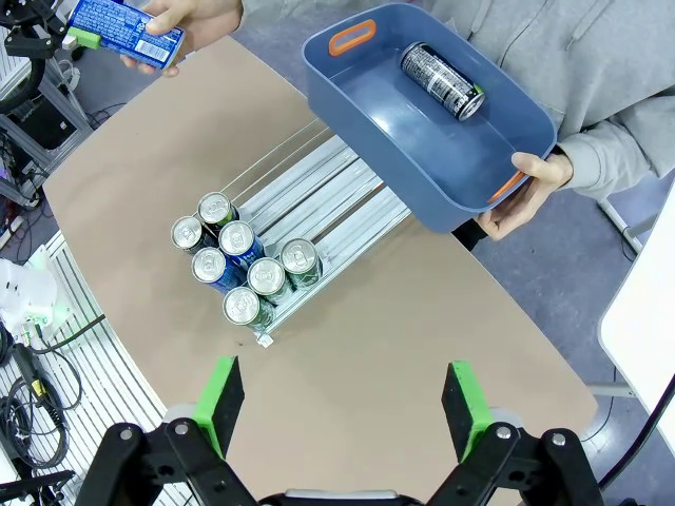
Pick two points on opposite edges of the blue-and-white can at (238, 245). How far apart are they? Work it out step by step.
Actual span ≈ 4.8 cm
Endpoints: (227, 254), (253, 234)
Apparent span = √((253 − 227)² + (254 − 234)²) = 33 px
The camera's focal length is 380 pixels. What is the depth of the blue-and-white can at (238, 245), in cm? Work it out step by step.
Depth = focal length × actual span / apparent span = 380 × 4.8 / 33 = 55.3 cm
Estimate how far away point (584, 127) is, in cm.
46.2
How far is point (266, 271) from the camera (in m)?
0.512
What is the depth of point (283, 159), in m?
0.708
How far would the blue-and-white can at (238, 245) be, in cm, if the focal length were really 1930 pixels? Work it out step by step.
Depth = focal length × actual span / apparent span = 1930 × 4.8 / 33 = 280.7 cm
